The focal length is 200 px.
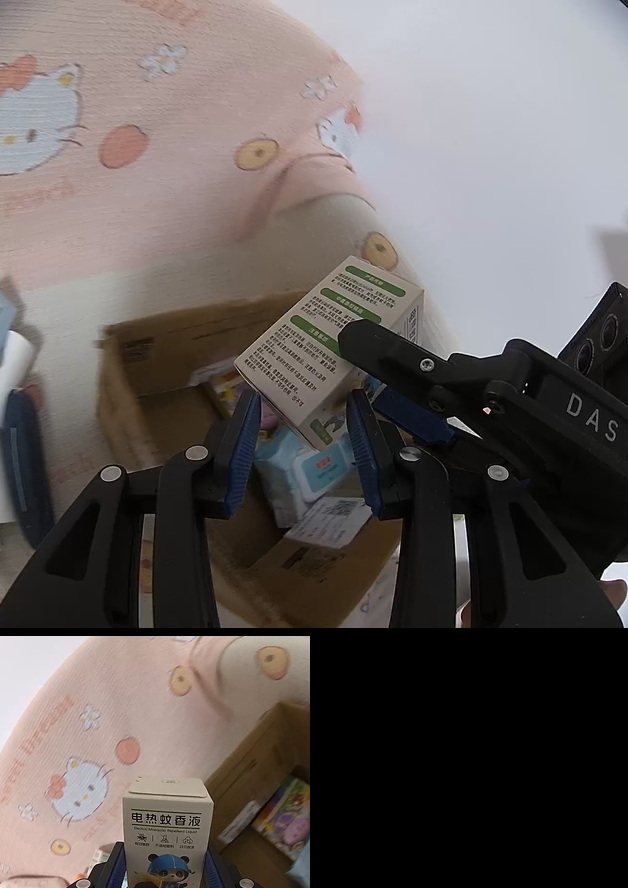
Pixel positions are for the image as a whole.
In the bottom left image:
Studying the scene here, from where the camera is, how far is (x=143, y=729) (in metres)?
0.48

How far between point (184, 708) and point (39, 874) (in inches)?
24.81

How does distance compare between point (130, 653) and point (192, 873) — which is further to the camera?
point (130, 653)

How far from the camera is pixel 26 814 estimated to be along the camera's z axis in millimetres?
411

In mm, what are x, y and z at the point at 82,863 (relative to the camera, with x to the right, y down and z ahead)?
(-208, 276, 474)

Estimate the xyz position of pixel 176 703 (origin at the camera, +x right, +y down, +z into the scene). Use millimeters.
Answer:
(52, -150, 483)

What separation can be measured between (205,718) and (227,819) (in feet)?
0.97

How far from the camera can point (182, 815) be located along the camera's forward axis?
0.10m

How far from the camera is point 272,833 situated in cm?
28.8

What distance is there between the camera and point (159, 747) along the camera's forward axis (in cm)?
49.7

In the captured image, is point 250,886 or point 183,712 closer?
point 250,886

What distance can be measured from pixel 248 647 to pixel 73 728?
0.39m

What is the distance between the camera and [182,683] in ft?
1.50

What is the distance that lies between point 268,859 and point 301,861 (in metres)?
0.10

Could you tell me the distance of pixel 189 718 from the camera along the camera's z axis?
49.2cm

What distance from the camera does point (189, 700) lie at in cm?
48.3

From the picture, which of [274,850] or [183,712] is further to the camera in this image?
[183,712]

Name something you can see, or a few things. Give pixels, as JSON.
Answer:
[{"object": "colourful picture pack", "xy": [296, 815]}]
